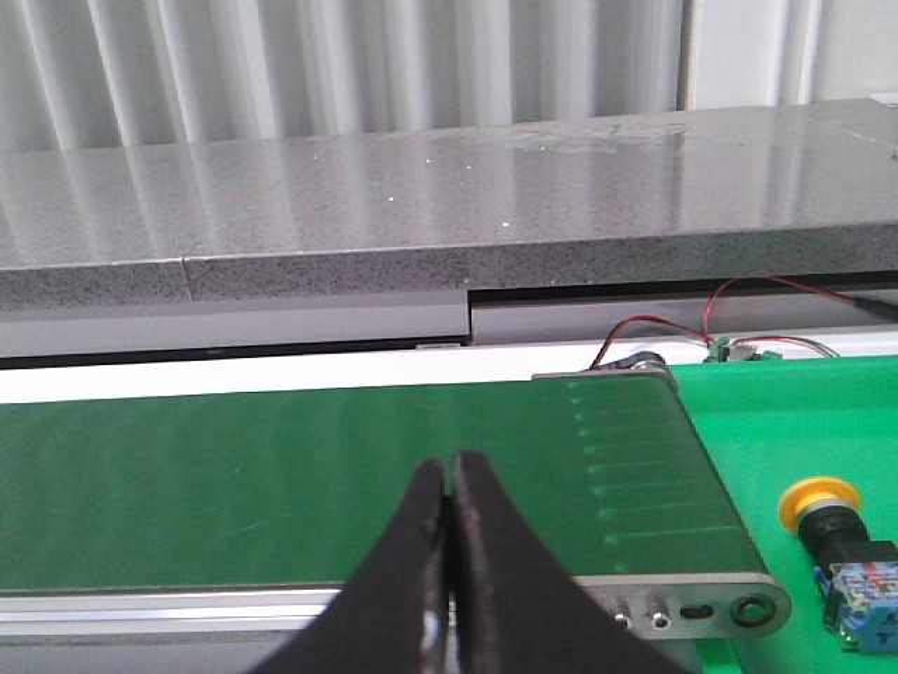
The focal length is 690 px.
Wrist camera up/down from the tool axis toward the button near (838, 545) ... down
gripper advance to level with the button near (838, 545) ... 167 mm
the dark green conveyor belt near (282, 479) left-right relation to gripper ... left
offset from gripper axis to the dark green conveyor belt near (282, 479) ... left: 81 mm, down: 114 mm
